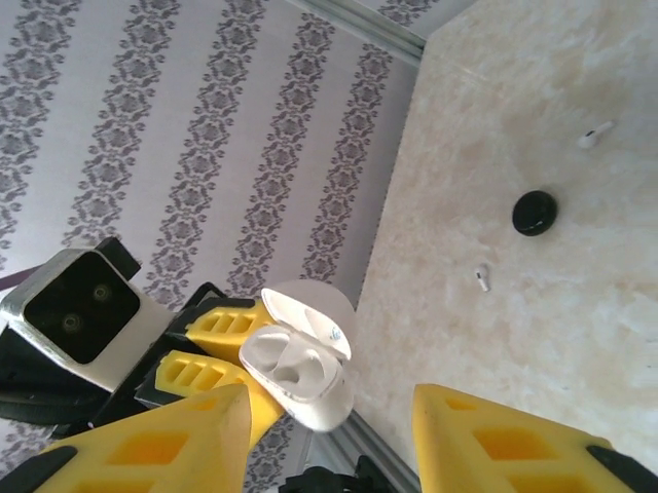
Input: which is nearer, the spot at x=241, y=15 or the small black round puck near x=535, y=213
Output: The closer one is the small black round puck near x=535, y=213.
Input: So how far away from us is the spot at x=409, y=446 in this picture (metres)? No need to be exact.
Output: Approximately 0.53 metres.
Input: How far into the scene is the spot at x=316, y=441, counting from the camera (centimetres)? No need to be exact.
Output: The depth is 78 centimetres.
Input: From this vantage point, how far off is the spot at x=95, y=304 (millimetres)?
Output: Somewhere near 187 millimetres.
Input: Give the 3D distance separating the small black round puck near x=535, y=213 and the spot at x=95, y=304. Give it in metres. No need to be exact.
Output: Approximately 0.40 metres.
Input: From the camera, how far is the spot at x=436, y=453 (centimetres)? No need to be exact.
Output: Somewhere near 7 centimetres.
